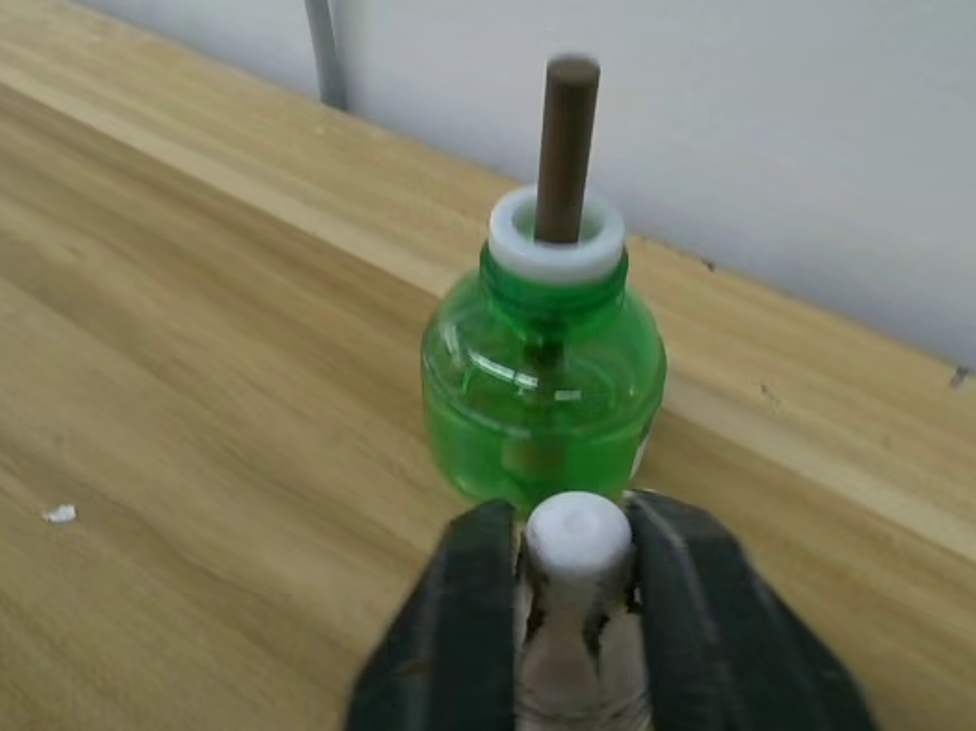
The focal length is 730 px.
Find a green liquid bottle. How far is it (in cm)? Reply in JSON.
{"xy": [543, 359], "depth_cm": 11.2}
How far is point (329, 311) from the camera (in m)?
0.17
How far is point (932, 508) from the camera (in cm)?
14.5
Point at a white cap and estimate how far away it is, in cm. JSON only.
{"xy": [590, 259], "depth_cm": 10.0}
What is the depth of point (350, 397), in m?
0.16
